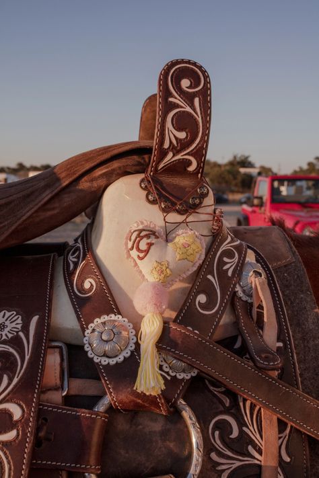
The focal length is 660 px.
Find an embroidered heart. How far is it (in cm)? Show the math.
Location: (163, 253)
Opposite edges: (125, 245), (202, 260)
Span in the image = sqrt((202 - 125)^2 + (260 - 245)^2) = 78 px
Actual span: about 8.5 cm
Distance = focal length * actual span / span in the image = 660 * 8.5 / 78 = 71.9 cm
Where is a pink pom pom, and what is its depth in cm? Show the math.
Location: (151, 298)
Opposite edges: (134, 304), (167, 292)
Span in the image = sqrt((167 - 134)^2 + (304 - 292)^2) = 35 px
Actual span: about 3.7 cm
Distance = focal length * actual span / span in the image = 660 * 3.7 / 35 = 69.8 cm
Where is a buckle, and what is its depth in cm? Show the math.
Location: (63, 364)
Opposite edges: (57, 340), (66, 394)
Span in the image = sqrt((66 - 57)^2 + (394 - 340)^2) = 55 px
Actual span: about 5.8 cm
Distance = focal length * actual span / span in the image = 660 * 5.8 / 55 = 69.6 cm
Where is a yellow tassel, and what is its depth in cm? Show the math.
Location: (149, 355)
Opposite edges: (149, 394), (151, 312)
Span in the image = sqrt((151 - 149)^2 + (394 - 312)^2) = 82 px
Actual span: about 8.3 cm
Distance = focal length * actual span / span in the image = 660 * 8.3 / 82 = 66.8 cm
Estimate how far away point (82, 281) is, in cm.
73.7
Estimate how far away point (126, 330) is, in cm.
69.6
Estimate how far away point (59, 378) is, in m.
0.689
